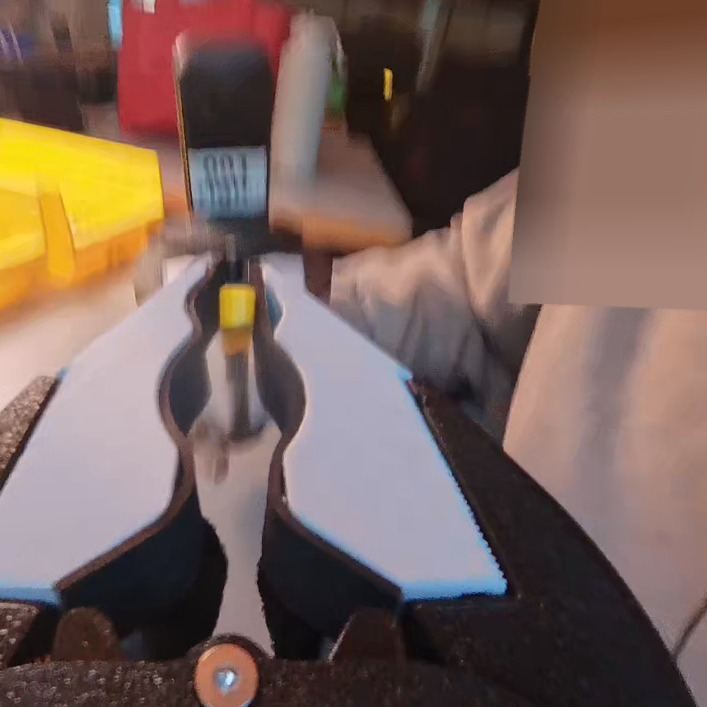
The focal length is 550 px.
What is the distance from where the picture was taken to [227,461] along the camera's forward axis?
1.155 ft

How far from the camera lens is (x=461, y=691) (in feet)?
0.185

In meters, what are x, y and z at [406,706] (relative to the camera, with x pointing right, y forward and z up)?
(0.004, 0.054, -0.032)

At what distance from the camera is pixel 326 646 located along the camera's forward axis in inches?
10.06

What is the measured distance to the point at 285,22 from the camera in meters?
0.975

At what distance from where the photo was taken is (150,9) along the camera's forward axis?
3.097 ft

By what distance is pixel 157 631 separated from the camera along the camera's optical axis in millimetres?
236

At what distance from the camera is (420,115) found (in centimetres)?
147.1

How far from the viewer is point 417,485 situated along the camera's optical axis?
0.266 feet

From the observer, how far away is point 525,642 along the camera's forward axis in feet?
0.216
